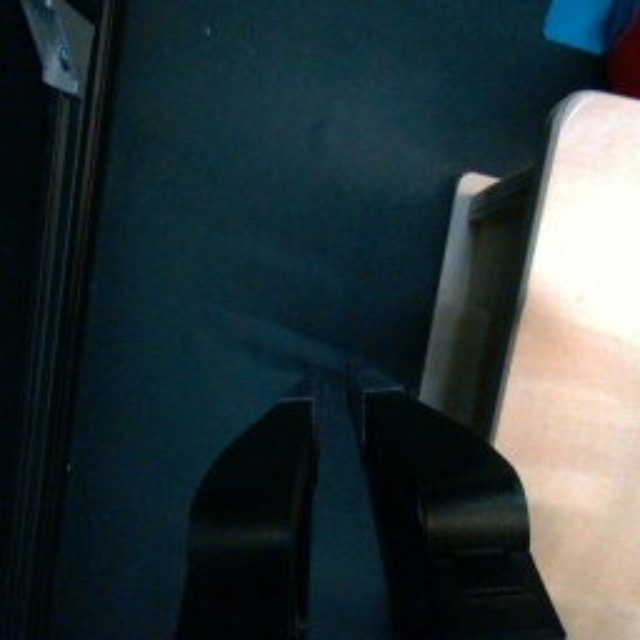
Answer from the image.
From the lens, the spot at pixel [341, 216] is about 28.8 centimeters away.
Along the camera's viewing axis, the spot at pixel [258, 408] is 30.4 centimeters out.
The straight-line distance between the spot at pixel [353, 191] and the spot at pixel [361, 581] is 22.8 centimeters.
Of the spot at pixel [353, 191] and the spot at pixel [553, 583], the one in front from the camera's view is the spot at pixel [553, 583].
The estimated depth of the spot at pixel [291, 213] from the camera is 29.1 centimeters.
